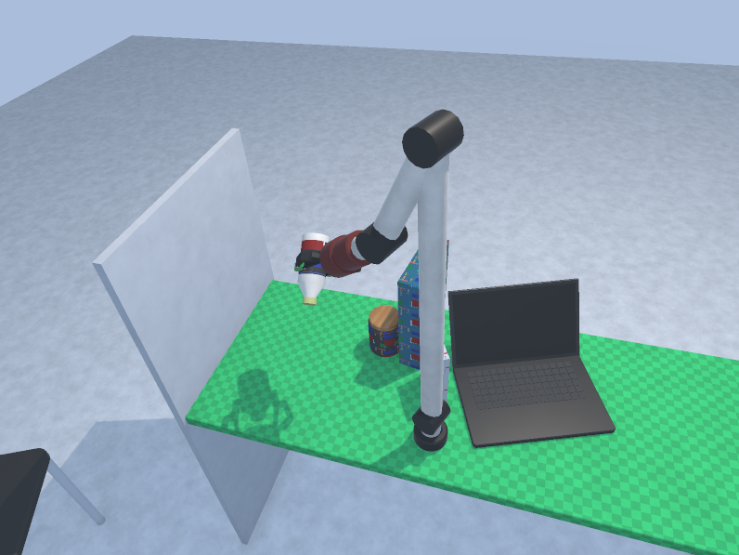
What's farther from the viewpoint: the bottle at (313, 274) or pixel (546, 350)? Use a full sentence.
Between the bottle at (313, 274) and pixel (546, 350), the more distant from the lens is pixel (546, 350).

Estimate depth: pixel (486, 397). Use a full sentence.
Pixel (486, 397) sits 1.3 metres from the camera.

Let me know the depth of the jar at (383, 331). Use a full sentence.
From the lens, the jar at (383, 331) is about 1.3 metres away.

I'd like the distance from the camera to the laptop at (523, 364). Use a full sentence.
The distance between the lens and the laptop at (523, 364) is 1.3 metres.

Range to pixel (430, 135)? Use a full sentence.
The depth at pixel (430, 135) is 0.7 metres.

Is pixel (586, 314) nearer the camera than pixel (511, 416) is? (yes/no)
no

